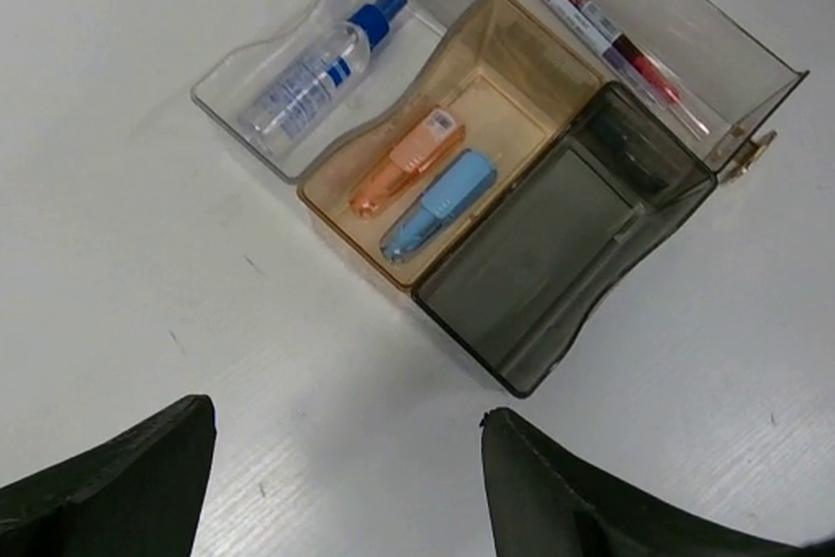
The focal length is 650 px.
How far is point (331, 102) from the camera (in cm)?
38.9
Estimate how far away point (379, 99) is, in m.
0.403
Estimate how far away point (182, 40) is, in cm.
40.7
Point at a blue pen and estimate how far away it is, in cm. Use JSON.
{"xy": [470, 176], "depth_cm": 38.2}
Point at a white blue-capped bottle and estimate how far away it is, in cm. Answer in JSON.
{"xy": [331, 67], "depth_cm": 37.2}
